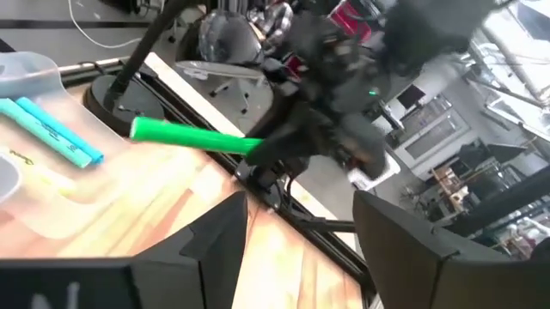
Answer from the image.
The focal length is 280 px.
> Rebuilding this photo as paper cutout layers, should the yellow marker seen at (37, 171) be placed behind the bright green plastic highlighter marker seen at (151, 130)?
Yes.
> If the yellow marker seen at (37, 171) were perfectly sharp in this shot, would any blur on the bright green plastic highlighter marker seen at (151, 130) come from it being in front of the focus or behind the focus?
In front of the focus.
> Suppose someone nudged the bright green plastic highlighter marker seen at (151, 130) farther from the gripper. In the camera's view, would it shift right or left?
Left.
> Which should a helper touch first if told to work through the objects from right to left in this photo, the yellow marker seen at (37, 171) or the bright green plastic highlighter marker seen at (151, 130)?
The bright green plastic highlighter marker.
